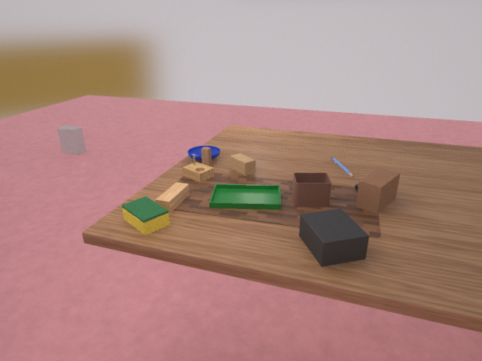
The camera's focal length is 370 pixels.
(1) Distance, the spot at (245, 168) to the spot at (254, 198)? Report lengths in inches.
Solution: 5.4
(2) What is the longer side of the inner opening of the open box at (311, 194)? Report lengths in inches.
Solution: 2.9
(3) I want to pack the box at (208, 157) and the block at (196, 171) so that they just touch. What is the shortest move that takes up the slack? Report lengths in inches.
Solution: 1.2
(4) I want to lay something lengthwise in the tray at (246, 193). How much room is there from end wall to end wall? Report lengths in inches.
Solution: 5.9
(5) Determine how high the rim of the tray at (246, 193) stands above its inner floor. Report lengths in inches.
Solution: 0.4
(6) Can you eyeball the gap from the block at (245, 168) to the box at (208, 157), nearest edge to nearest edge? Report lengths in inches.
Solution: 2.4
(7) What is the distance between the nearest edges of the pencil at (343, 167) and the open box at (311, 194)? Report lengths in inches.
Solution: 5.4
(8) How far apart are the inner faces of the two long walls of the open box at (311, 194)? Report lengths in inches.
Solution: 2.2
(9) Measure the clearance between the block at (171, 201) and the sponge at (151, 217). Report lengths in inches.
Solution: 0.4
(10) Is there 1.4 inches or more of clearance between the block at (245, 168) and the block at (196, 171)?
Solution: yes
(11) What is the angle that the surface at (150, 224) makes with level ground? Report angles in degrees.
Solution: 89
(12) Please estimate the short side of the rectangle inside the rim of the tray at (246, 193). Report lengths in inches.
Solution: 3.6
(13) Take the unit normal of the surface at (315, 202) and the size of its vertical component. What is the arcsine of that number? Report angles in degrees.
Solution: 0
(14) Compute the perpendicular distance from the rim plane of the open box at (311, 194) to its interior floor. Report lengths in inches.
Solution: 2.2
